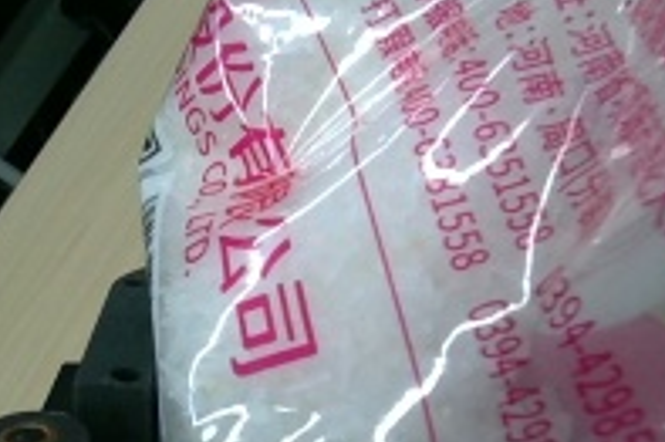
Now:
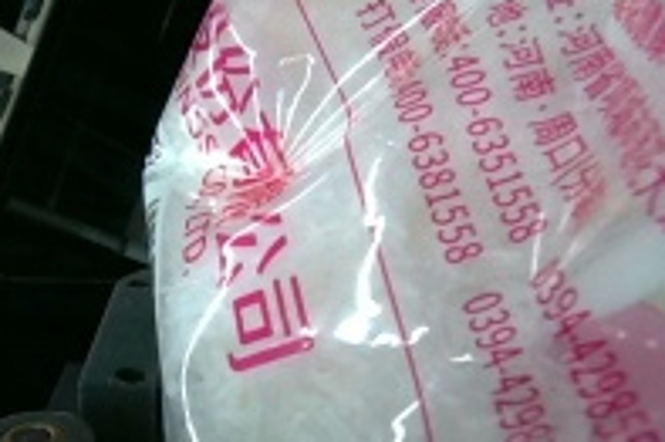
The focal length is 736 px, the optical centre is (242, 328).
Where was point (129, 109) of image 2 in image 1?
out of view
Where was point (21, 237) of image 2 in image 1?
out of view
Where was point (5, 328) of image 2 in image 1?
out of view
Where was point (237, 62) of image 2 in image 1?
moved
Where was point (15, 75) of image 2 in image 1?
out of view
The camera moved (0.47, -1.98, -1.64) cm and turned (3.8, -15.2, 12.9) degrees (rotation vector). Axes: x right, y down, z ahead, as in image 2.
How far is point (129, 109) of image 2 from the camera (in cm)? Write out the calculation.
Match in image 1: out of view, so can't triangulate
Estimated depth ≈ 170.5 cm
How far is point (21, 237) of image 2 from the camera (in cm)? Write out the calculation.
Match in image 1: out of view, so can't triangulate
Estimated depth ≈ 161.2 cm
